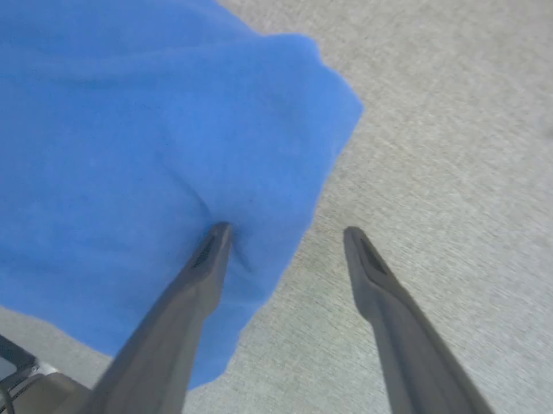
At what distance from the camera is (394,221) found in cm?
13.4

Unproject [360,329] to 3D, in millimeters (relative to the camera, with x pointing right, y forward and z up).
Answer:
(42, 142, -61)

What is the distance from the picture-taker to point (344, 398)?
0.149 m

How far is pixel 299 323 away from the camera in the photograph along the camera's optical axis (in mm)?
144

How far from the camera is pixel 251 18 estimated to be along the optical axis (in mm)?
126

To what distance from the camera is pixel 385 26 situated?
126mm

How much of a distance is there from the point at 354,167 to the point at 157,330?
104 millimetres

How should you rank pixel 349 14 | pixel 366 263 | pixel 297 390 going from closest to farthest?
pixel 366 263
pixel 349 14
pixel 297 390

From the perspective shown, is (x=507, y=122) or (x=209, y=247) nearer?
(x=209, y=247)

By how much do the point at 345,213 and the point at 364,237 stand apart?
3.5cm

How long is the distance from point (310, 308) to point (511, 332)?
10.1 centimetres

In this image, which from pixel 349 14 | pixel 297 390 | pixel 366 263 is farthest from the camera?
pixel 297 390

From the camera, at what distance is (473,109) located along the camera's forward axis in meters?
0.128

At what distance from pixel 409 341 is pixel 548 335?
132 millimetres

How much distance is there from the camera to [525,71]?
0.127 meters

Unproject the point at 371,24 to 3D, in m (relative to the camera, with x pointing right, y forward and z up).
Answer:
(0.043, 0.125, 0.082)

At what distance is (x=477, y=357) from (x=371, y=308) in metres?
0.106

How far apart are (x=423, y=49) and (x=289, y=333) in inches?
5.89

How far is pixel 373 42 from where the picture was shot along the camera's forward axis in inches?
4.96

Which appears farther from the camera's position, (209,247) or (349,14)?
(349,14)

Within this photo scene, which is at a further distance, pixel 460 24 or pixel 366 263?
pixel 460 24

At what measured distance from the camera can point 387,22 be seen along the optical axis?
0.411 feet

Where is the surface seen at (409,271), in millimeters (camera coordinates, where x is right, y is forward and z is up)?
(65, 137, -31)
